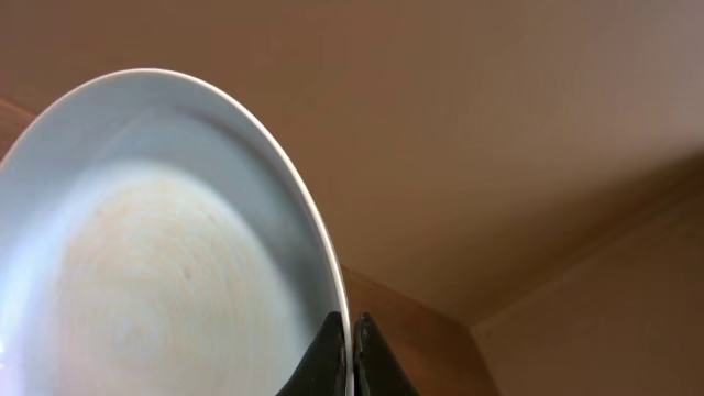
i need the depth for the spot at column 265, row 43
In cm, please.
Around 41.3 cm
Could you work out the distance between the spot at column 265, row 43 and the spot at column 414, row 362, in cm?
Around 60.0 cm
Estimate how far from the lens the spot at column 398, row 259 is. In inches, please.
Around 28.2 in
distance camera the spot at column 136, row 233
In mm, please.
Around 132 mm
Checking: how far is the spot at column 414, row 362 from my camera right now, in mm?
Around 674 mm
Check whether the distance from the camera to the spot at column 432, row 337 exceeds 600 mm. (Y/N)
Y
